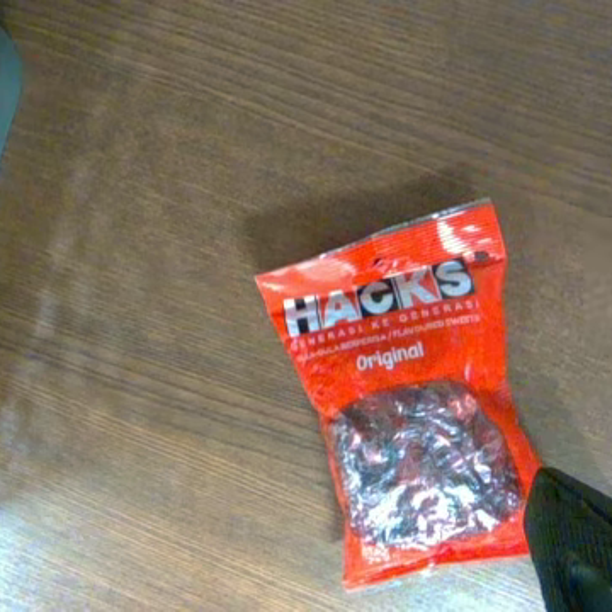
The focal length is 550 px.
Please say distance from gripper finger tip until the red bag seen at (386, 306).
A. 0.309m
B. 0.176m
B.
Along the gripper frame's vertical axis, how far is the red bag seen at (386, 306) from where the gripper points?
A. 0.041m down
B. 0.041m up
A.
